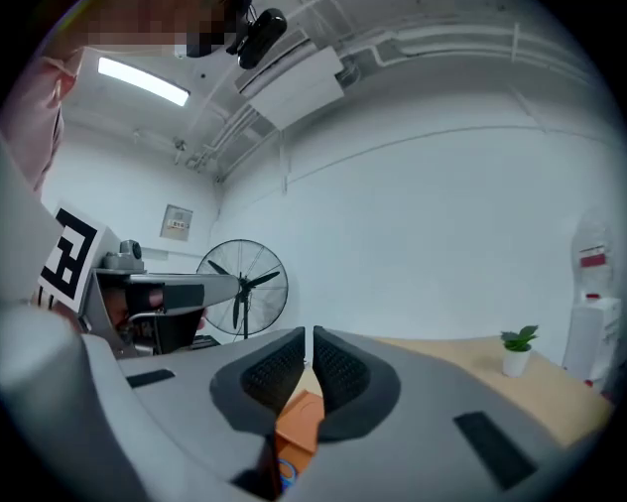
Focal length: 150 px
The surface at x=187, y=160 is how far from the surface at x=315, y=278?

273 centimetres

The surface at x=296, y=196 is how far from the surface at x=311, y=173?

26 centimetres

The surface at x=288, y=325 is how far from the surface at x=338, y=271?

64 centimetres

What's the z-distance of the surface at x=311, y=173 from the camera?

131 centimetres

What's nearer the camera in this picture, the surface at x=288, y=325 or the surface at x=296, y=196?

the surface at x=288, y=325

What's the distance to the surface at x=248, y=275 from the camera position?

107 centimetres

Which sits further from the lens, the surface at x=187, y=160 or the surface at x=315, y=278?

the surface at x=187, y=160

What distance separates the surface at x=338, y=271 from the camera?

101 centimetres

